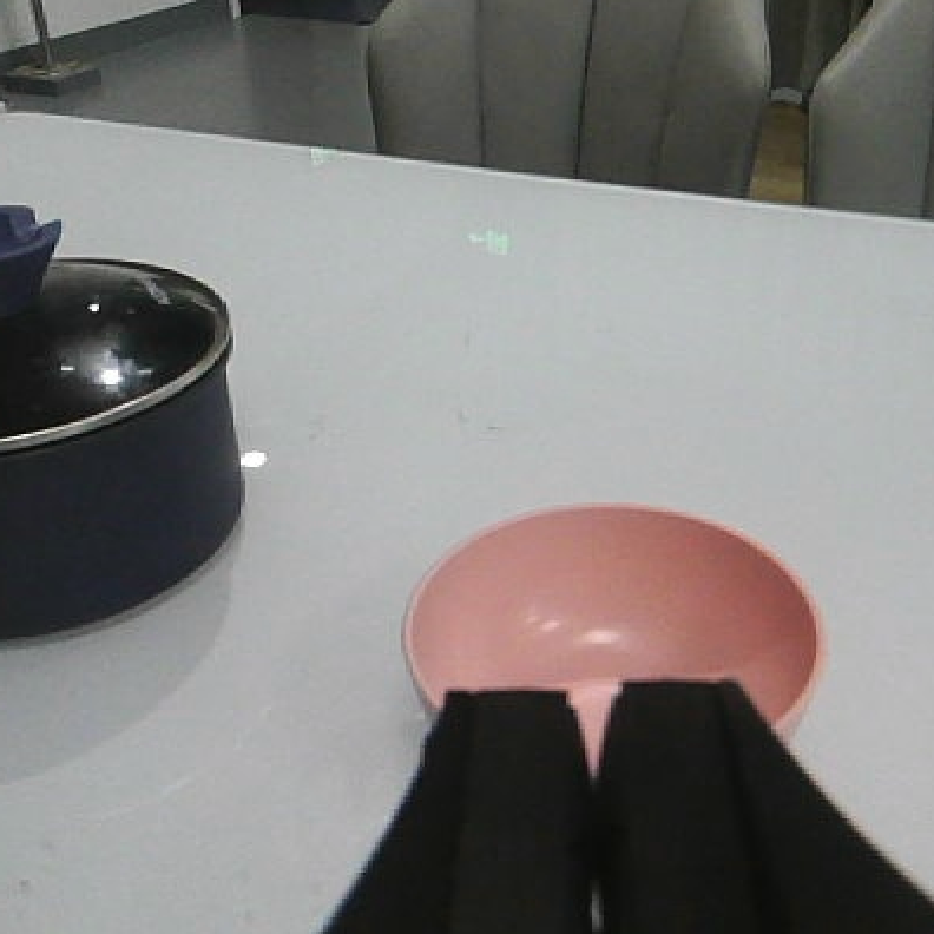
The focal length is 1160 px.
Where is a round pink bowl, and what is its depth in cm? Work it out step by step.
Pixel: (569, 600)
Endpoints: (408, 658), (813, 603)
Size in the image = sqrt((813 - 408)^2 + (658 - 603)^2) = 409 px
True size: about 13.6 cm
Depth = focal length * true size / size in the image = 1160 * 13.6 / 409 = 38.6 cm
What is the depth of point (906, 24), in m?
1.178
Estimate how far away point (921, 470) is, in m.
0.560
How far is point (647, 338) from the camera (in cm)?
68.5
